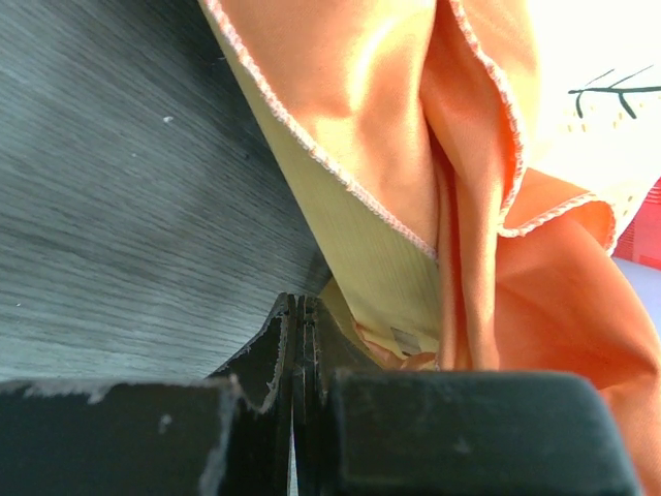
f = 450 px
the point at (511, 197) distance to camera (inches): 4.3
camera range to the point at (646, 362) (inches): 4.3
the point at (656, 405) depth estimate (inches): 4.2
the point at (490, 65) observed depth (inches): 3.7
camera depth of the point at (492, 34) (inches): 3.8
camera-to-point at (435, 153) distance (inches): 4.6
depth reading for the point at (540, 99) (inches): 4.0
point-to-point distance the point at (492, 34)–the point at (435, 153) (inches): 1.2
